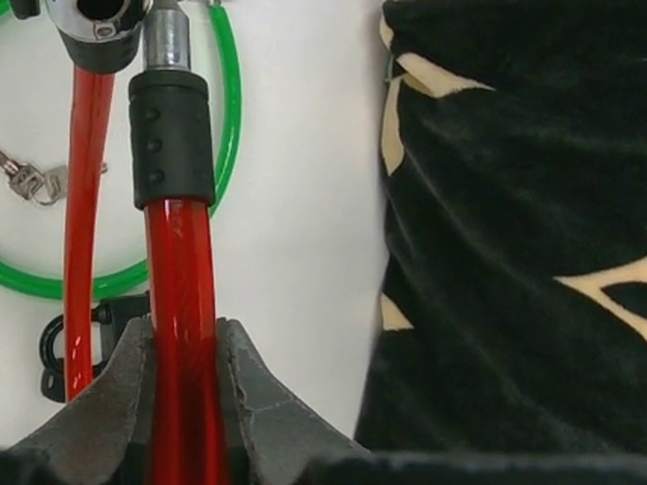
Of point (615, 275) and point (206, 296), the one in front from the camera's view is point (206, 296).
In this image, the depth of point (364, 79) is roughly 53.7 centimetres.
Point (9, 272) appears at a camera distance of 34.0 centimetres.
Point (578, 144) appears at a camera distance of 44.9 centimetres.
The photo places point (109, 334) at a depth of 37.5 centimetres.
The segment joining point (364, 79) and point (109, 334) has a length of 29.1 centimetres.
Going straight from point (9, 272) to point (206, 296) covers 26.3 centimetres.
